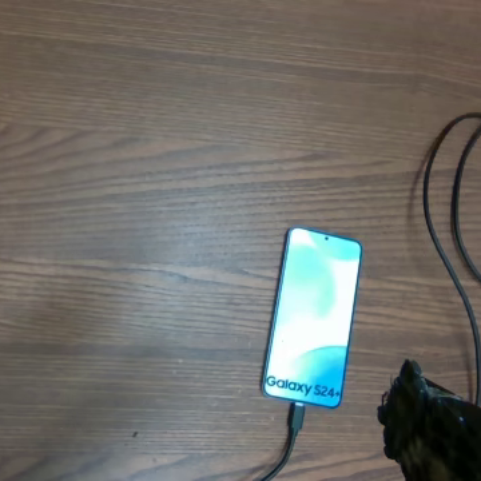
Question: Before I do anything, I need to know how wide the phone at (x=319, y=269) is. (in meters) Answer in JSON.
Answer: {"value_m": 0.074}

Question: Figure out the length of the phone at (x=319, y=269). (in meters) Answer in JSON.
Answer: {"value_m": 0.157}

